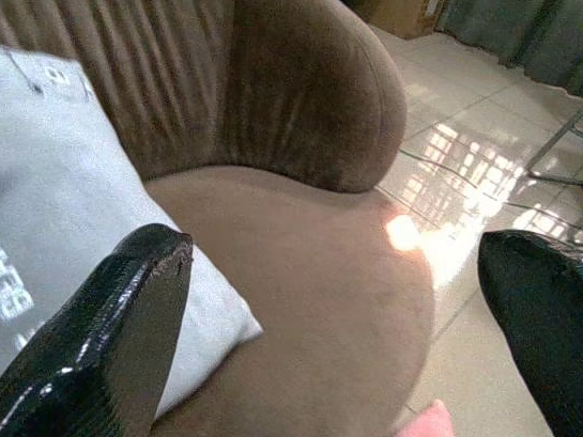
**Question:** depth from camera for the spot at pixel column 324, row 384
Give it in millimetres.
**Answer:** 471

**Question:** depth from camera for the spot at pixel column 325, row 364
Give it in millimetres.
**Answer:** 485

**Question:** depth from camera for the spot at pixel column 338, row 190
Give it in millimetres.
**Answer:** 752

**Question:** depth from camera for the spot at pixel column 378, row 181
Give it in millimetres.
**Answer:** 755

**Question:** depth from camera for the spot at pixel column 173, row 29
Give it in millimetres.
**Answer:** 630

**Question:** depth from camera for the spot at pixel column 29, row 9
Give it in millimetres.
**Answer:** 519

